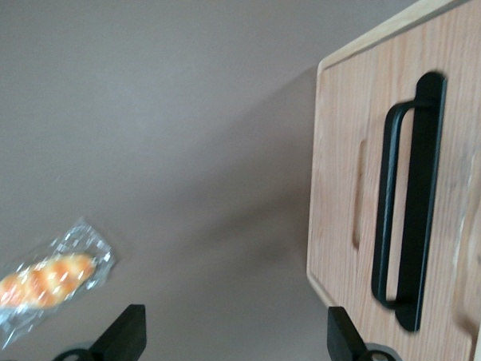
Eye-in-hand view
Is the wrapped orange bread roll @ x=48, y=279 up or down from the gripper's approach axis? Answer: down
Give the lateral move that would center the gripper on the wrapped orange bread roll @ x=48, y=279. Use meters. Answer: 0.257 left
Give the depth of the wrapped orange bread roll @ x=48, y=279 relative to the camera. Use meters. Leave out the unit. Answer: 0.398
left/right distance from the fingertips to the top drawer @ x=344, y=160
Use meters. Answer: 0.116 right
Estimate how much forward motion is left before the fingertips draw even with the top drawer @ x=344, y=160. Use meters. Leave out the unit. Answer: 0.216
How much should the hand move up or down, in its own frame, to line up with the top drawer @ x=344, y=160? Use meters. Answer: 0.060 up
